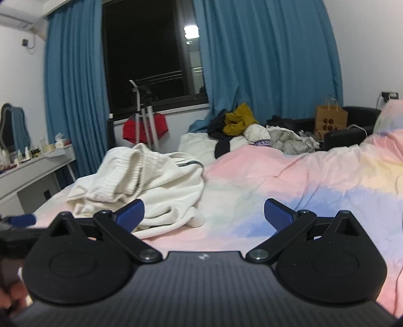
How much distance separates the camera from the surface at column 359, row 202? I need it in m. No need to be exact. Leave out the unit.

0.3

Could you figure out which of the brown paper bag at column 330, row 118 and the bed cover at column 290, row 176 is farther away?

brown paper bag

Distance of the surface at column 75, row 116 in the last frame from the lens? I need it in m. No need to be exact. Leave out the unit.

1.8

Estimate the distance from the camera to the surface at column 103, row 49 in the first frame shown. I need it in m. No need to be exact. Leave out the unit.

1.7

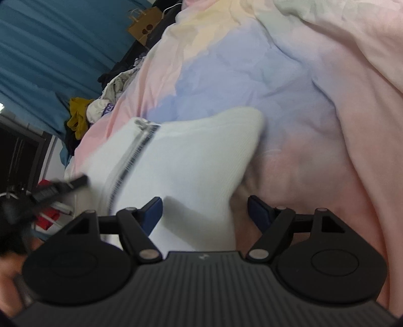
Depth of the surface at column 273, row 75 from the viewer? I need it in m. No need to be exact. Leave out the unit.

0.2

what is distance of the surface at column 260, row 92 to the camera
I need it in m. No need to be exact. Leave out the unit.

0.2

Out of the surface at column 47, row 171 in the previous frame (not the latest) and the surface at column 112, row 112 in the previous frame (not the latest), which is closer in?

surface at column 47, row 171 in the previous frame (not the latest)

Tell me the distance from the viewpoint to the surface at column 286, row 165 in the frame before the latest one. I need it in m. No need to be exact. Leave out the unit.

0.5

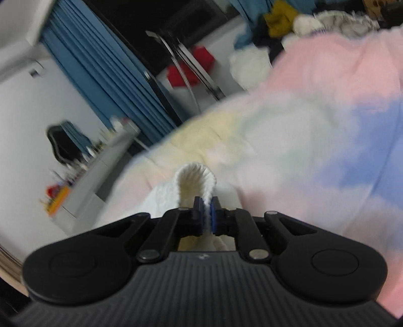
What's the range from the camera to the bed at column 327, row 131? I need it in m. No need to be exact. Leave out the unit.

0.2

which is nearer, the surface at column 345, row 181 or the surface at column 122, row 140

surface at column 345, row 181

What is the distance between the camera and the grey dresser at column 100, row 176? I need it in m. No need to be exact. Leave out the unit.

1.5

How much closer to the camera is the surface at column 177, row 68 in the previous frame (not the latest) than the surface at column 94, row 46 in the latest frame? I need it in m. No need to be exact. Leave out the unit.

1.2

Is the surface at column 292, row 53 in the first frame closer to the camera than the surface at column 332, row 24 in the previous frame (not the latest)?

Nope.

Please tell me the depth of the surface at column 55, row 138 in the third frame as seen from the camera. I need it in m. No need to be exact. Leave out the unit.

1.6

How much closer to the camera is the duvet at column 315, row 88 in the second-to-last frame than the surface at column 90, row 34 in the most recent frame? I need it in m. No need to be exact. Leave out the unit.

1.3

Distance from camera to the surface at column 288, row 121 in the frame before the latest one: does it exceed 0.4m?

Nope.

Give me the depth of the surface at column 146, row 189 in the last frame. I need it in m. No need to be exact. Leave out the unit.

0.5

